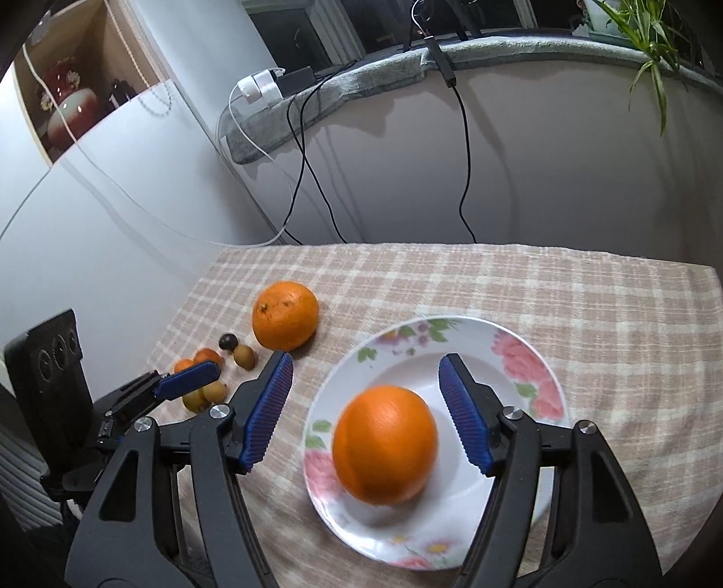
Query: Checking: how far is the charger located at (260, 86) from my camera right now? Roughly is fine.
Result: That's 14 inches.
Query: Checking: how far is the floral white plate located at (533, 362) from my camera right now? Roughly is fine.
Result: That's 6 inches.
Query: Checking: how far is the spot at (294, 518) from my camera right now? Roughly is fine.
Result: That's 6 inches.
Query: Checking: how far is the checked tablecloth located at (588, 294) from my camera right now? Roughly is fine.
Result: That's 7 inches.
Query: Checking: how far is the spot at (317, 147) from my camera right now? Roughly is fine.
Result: That's 17 inches.
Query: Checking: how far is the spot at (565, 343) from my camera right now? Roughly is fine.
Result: That's 7 inches.
